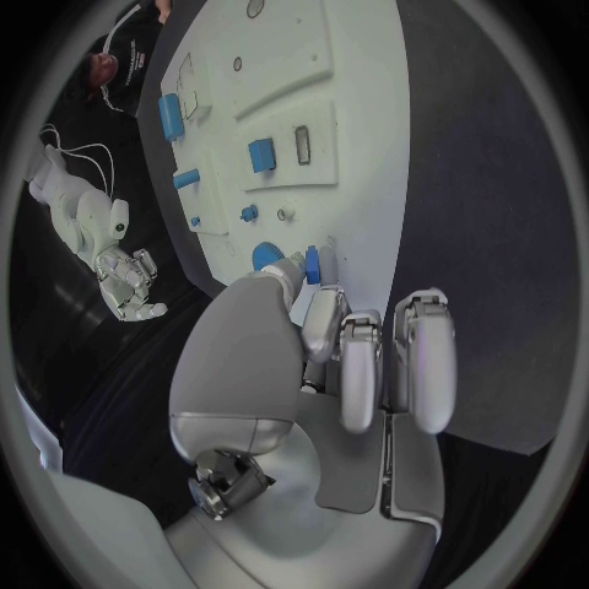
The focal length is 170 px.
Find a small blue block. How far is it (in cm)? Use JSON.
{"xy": [260, 152], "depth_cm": 12.0}
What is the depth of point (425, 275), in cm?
11.7
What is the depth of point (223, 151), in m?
0.17
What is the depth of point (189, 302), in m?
0.98
